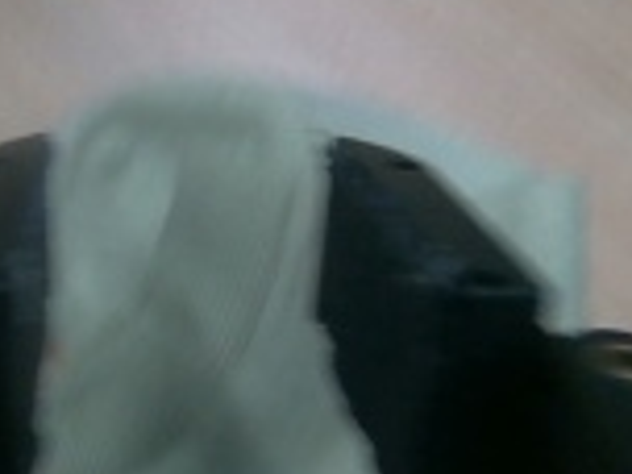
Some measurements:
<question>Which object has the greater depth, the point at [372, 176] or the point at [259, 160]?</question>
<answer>point at [259, 160]</answer>
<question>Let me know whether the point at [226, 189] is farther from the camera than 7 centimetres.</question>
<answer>yes</answer>
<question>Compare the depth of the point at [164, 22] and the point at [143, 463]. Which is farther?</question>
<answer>point at [164, 22]</answer>
